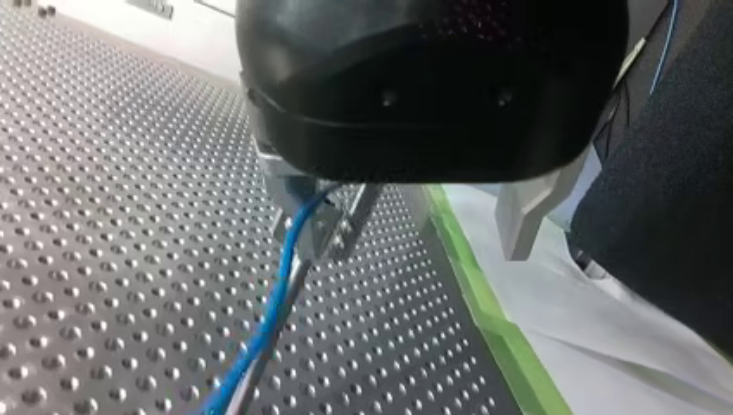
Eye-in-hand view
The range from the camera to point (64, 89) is fifty centimetres.
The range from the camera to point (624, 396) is forty-four centimetres.
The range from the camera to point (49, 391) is twenty-two centimetres.
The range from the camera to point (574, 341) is fifty centimetres.
